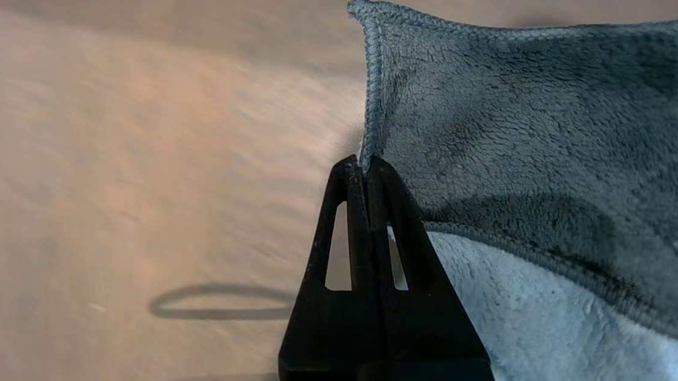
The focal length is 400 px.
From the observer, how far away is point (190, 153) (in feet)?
0.658

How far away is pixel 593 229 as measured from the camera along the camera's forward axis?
0.157 m

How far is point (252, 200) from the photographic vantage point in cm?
19.4

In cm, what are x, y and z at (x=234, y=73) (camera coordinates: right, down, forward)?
(-4.9, -5.5, 18.3)

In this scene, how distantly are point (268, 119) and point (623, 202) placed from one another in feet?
0.490

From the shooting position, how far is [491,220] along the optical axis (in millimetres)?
163

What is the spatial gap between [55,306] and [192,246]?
5.39 inches

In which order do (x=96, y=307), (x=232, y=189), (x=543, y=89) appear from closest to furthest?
(x=543, y=89) → (x=232, y=189) → (x=96, y=307)

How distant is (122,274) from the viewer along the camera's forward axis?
0.774 feet

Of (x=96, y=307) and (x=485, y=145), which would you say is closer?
(x=485, y=145)

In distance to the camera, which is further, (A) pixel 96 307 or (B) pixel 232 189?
(A) pixel 96 307

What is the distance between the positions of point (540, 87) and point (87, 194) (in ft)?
0.804

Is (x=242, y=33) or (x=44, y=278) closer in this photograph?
(x=242, y=33)

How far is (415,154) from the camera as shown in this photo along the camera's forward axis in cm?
16.0

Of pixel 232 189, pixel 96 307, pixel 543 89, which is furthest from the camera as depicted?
pixel 96 307

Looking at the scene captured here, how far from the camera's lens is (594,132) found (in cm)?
15.2

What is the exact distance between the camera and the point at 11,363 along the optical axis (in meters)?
0.297

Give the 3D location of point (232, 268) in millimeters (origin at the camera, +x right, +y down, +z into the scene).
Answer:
(-56, 41, 207)

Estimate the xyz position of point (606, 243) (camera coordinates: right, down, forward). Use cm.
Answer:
(10.4, 2.1, 15.5)

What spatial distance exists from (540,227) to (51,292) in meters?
0.302

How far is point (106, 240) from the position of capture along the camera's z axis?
0.771 feet

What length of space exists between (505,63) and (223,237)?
0.153m

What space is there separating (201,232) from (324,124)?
92 millimetres
